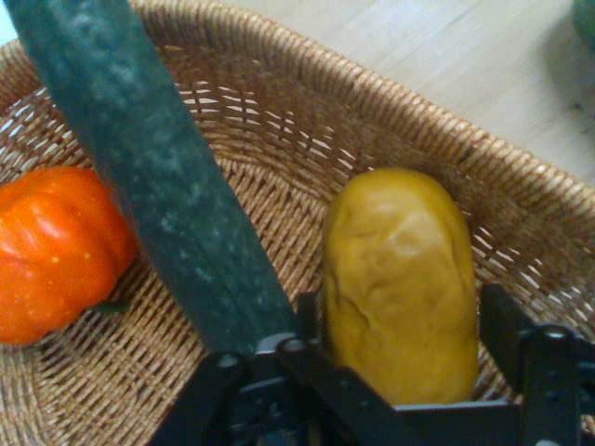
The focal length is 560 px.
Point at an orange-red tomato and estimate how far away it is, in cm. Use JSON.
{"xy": [67, 242], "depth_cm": 21.1}
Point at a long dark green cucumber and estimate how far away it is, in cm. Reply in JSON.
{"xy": [104, 74], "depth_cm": 17.5}
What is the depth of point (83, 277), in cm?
21.4
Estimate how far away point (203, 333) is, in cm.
20.3
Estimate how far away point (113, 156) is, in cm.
18.5
